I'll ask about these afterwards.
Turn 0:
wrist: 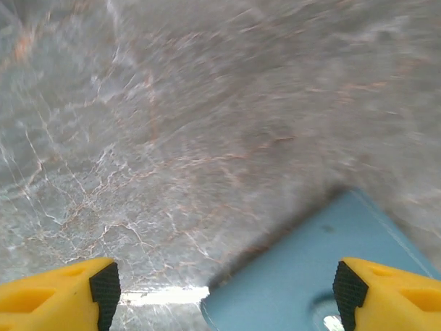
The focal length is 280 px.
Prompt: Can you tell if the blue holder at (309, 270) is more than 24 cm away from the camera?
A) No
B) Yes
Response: A)

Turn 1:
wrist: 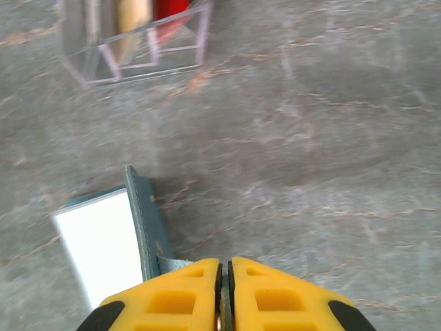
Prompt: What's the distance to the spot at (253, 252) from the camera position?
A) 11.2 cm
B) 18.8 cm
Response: B)

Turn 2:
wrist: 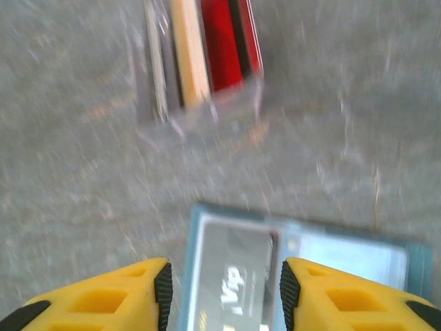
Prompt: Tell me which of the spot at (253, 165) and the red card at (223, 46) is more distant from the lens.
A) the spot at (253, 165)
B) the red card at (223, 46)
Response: A)

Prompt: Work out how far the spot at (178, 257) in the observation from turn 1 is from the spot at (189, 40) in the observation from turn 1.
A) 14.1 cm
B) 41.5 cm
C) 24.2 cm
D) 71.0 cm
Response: A)

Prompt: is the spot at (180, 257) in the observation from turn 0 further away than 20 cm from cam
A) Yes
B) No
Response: B)

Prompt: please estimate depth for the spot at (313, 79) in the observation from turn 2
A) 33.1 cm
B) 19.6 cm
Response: B)

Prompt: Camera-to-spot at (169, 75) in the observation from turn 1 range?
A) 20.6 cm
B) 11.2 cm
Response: A)

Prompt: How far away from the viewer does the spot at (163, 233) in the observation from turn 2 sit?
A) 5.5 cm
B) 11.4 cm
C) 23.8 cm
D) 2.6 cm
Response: C)

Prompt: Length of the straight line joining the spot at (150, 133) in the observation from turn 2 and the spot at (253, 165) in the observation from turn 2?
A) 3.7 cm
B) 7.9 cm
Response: B)

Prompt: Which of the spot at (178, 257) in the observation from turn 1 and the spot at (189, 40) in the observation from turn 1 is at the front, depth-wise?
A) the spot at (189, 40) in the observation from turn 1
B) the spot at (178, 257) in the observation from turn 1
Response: A)

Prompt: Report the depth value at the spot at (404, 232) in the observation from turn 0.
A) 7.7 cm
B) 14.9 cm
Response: B)

